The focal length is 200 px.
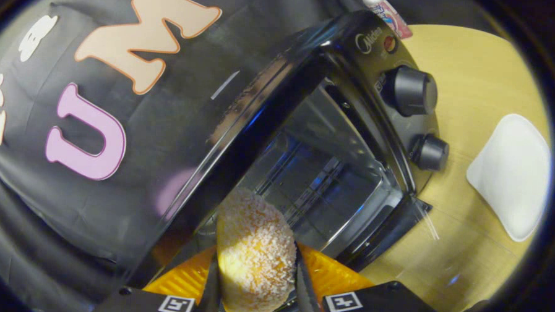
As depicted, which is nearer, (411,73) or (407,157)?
(411,73)

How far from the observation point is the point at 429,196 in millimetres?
169

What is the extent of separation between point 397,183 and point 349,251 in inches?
3.80

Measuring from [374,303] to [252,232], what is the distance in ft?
0.26

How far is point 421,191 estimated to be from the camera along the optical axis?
0.583ft

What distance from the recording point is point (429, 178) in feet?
0.59

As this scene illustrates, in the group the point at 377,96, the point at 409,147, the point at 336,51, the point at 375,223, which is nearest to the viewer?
the point at 336,51

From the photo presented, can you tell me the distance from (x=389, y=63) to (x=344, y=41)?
1.50 inches

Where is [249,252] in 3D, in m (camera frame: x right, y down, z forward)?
(-0.014, 0.060, 0.098)

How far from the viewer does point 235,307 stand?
8.4 cm

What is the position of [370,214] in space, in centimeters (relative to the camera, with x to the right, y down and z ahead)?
(10.5, 7.2, 19.9)

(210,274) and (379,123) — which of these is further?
(379,123)

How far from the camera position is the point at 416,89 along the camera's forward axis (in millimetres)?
90

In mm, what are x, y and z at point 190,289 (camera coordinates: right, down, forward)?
(-40, 73, 70)

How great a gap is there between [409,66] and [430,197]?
154mm

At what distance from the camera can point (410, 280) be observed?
122 mm

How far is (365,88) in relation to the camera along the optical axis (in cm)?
9.3

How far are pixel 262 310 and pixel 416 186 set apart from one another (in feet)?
0.59

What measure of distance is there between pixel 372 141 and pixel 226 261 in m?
0.13

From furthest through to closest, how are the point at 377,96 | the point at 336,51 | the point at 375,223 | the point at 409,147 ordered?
the point at 375,223 → the point at 409,147 → the point at 377,96 → the point at 336,51

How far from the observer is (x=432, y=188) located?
172 mm

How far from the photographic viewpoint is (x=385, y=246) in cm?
16.7
